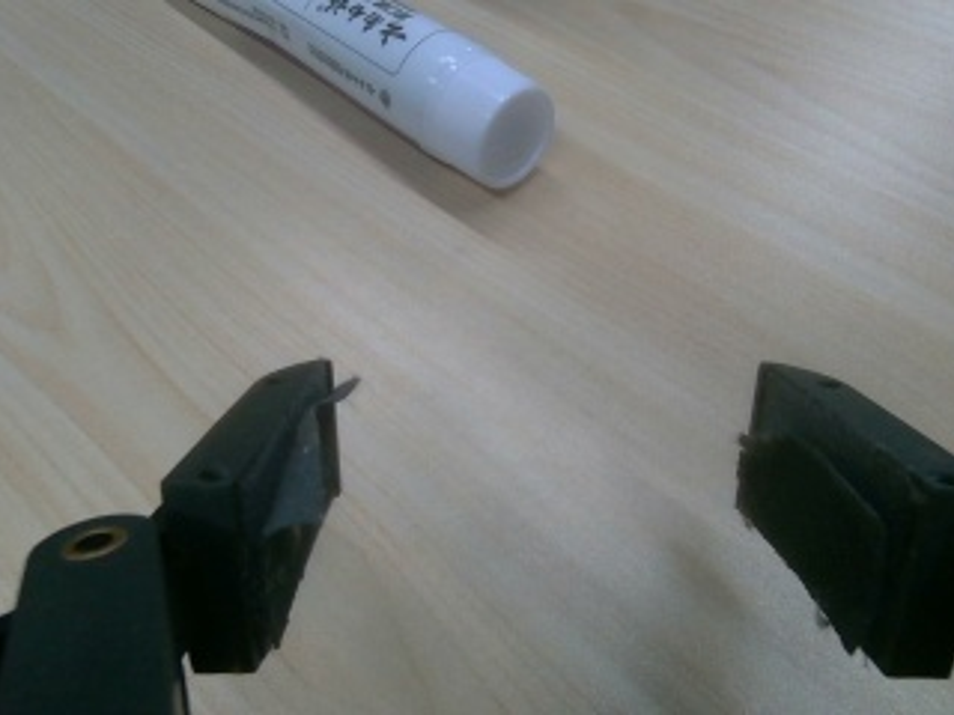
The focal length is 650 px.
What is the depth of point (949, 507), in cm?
6.4
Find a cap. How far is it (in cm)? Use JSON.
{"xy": [490, 111], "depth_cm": 15.3}
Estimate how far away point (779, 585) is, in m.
0.121
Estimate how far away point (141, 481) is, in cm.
14.0
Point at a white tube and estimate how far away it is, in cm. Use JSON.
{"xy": [415, 70], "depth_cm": 16.0}
